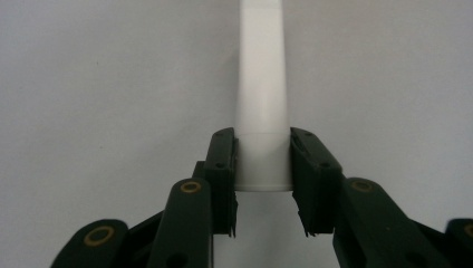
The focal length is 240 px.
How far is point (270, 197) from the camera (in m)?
0.127
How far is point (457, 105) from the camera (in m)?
0.147
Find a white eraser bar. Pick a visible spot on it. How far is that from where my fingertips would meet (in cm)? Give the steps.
Where the fingertips would meet: at (257, 150), depth ≈ 11.4 cm
White eraser bar: at (260, 84), depth ≈ 8.3 cm
Forward = object depth − fingertip depth = 8.3 − 11.4 = -3.1 cm
Right of the fingertips ≈ -0.1 cm
Down from the fingertips ≈ -2.5 cm
Total distance = √(forward² + right² + down²) = √((-3.1)² + (-0.1)² + (-2.5)²) = 4.0 cm
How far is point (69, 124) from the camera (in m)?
0.126
